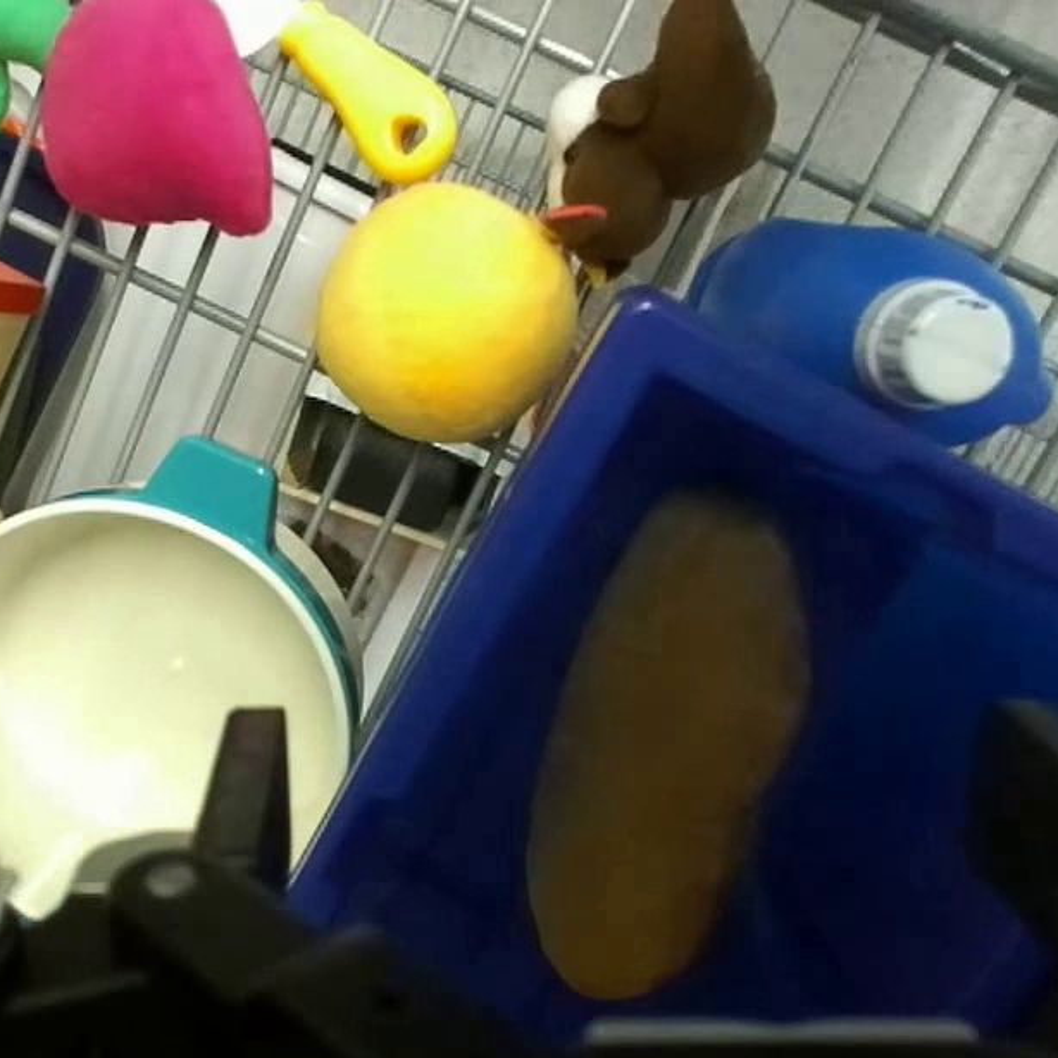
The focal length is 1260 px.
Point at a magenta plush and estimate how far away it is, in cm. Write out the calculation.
Pixel: (149, 114)
Edges: (42, 118), (261, 118)
Apparent size = 261 − 42 = 219 px
Actual size ≈ 5.9 cm
Distance from the camera = focal length × actual size / apparent size = 1260 × 5.9 / 219 = 33.9 cm
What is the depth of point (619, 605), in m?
0.316
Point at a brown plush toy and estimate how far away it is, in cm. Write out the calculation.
Pixel: (662, 131)
Edges: (614, 81), (704, 192)
Apparent size = √((704 − 614)² + (192 − 81)²) = 143 px
Actual size ≈ 3.5 cm
Distance from the camera = focal length × actual size / apparent size = 1260 × 3.5 / 143 = 30.8 cm
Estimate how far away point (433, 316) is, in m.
0.309
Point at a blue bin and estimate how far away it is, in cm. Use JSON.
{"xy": [976, 605], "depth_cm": 32.1}
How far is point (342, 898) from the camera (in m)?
0.272
